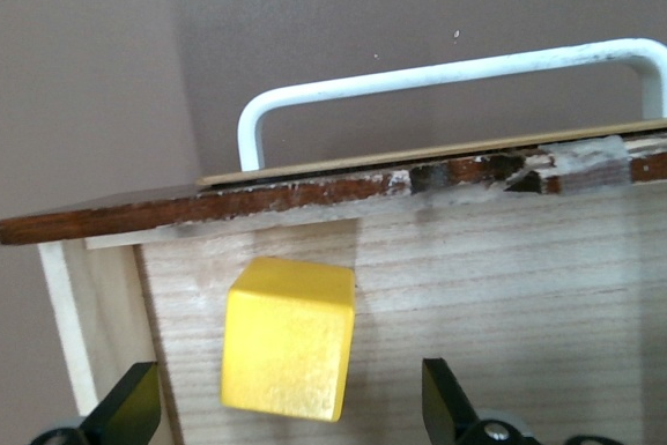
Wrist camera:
What is the depth value of the handle at (656, 64)?
(A) 32.7 cm
(B) 16.1 cm
(C) 7.9 cm
=> B
teleop here, will the yellow block at (290, 308) fit between the pads at 2.8 cm open?
(A) Yes
(B) No
=> B
Measure the handle at (656, 64) to the yellow block at (290, 308), straight line.
(A) 32.3 cm
(B) 16.1 cm
=> B
